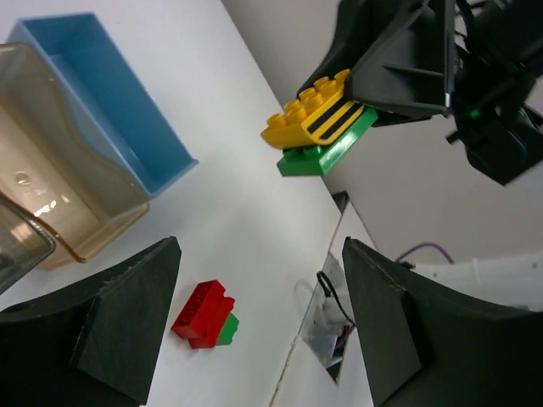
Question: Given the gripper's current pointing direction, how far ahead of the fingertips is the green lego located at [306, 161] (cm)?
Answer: Approximately 4.6 centimetres

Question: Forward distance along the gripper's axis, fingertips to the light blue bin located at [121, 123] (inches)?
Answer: Approximately 8.5 inches

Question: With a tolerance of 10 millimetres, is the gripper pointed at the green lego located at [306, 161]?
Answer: No

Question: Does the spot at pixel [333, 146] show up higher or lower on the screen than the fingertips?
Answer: Higher

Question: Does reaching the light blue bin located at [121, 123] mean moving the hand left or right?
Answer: Left

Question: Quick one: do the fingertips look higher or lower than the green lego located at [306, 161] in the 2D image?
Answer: Lower

